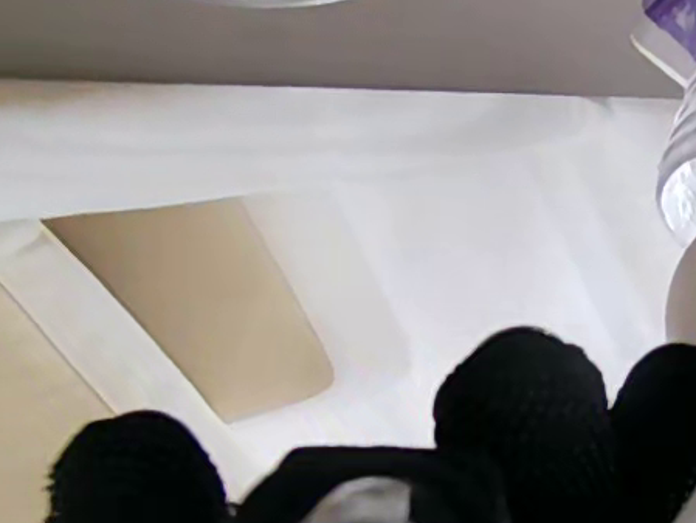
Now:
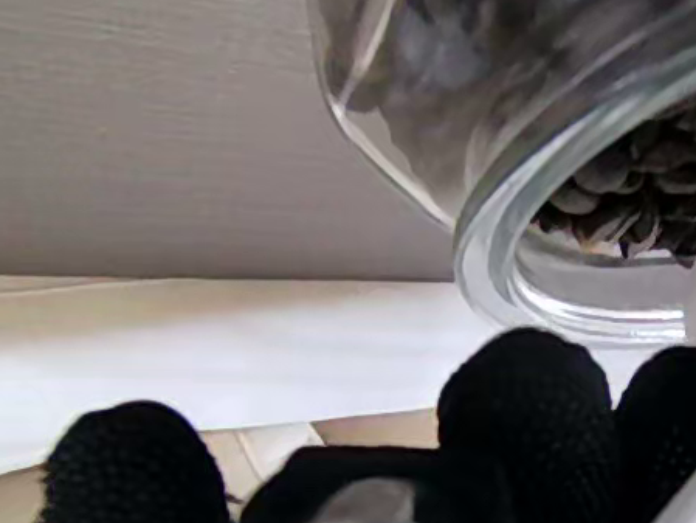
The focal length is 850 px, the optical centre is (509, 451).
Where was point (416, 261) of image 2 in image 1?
[143, 61]
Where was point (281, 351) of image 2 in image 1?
[7, 153]
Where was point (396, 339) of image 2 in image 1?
[133, 142]
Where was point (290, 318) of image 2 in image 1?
[13, 121]
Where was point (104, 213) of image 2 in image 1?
out of view
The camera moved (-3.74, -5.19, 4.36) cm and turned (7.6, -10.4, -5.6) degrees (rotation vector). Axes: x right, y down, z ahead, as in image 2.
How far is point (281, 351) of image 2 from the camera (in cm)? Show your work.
Same point in image 1: (7, 153)
Lens distortion: small
With the camera's turn undone = (7, 153) rotated by (-7.6, 10.4, 5.6) degrees = (233, 258)
Disparity in y = 258 − 351 = -93 px
Pixels from centre = 258 − 451 = -193 px
Depth = (focal length × move down − pixels from centre × move ahead) ÷ disparity = (850 × (-5.19) − (-193) × 4.36) ÷ (-93) = (-4411.5 − (-841.48)) ÷ (-93) = -3570.02 ÷ (-93) = 38.4 cm
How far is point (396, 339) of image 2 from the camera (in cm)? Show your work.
Same point in image 1: (133, 142)
Lens distortion: small
With the camera's turn undone = (133, 142) rotated by (-7.6, 10.4, 5.6) degrees = (339, 254)
Disparity in y = 254 − 339 = -85 px
Pixels from centre = 254 − 451 = -197 px
Depth = (focal length × move down − pixels from centre × move ahead) ÷ disparity = (850 × (-5.19) − (-197) × 4.36) ÷ (-85) = (-4411.5 − (-858.92)) ÷ (-85) = -3552.58 ÷ (-85) = 41.8 cm
